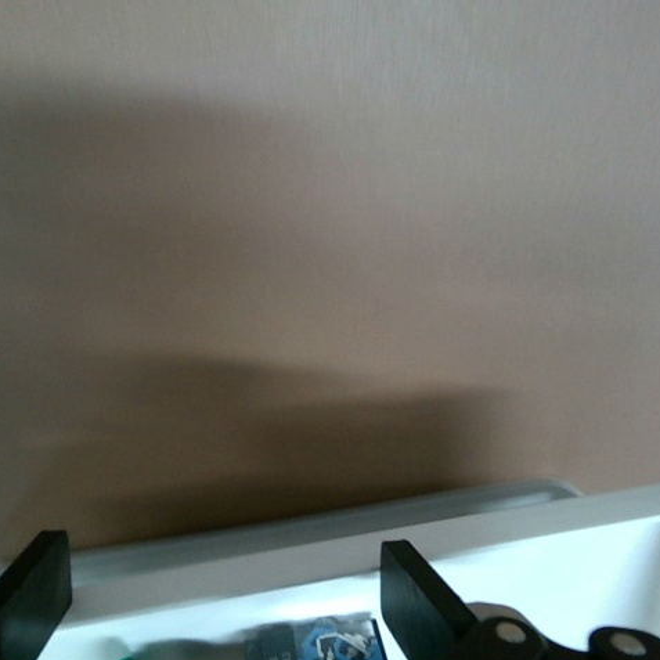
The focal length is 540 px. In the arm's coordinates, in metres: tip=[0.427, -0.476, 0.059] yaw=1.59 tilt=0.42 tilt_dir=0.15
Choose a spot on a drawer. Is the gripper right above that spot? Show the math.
Drawer: pixel (594, 555)
Going straight down, the gripper lands at: (229, 412)
Offset right in the picture ≈ 0.130 m
Offset up in the picture ≈ -0.030 m
Picture right, in the arm's axes = (cos(yaw), sin(yaw)) = (cos(1.59), sin(1.59)) = (-0.019, 1.000)
Picture up, in the arm's axes = (-sin(yaw), cos(yaw)) = (-1.000, -0.019)
Move = offset right · picture right + offset up · picture up = 0.130 · (-0.019, 1.000) + (-0.030) · (-1.000, -0.019) = (0.028, 0.131) m
New position = tip + move = (0.427, -0.476) + (0.028, 0.131) = (0.455, -0.345) m
Distance to move = √(0.028² + 0.131²) = 0.134 m
Lined up (within 0.02 m)? 0.134 ≥ 0.02, so no
